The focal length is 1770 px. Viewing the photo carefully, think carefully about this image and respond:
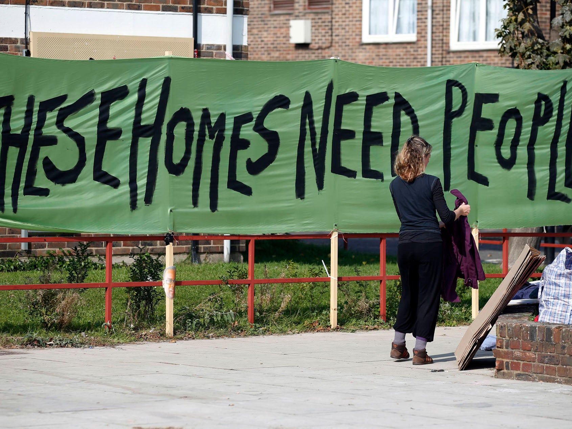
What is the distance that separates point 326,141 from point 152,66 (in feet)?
7.28

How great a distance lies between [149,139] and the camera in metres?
17.6

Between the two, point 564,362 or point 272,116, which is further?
point 272,116

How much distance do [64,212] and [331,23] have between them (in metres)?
34.1

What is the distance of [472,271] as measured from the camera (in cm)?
1514

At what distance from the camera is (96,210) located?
1731 centimetres

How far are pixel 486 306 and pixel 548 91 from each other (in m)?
6.53

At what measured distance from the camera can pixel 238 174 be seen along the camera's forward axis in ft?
59.7

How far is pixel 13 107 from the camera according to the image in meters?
16.7

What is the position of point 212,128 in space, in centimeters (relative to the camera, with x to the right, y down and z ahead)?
(-75, -88, 1798)

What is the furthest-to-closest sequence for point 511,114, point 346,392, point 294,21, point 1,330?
point 294,21, point 511,114, point 1,330, point 346,392

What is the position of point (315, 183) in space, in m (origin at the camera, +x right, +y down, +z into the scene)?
(0.31, -0.32, 18.70)

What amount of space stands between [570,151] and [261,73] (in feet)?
14.5

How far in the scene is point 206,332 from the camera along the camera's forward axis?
59.2 ft

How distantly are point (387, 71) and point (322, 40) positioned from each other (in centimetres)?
3169

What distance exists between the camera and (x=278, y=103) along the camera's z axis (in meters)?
18.5

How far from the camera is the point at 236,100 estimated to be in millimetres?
18156

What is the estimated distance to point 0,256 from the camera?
25736 millimetres

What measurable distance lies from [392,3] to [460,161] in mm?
30475

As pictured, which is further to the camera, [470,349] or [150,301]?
[150,301]

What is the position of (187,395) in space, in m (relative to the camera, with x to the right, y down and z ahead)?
(-0.67, 1.22, 11.92)

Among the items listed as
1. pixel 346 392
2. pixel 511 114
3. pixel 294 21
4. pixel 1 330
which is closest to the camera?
pixel 346 392

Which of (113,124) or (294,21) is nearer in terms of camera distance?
(113,124)
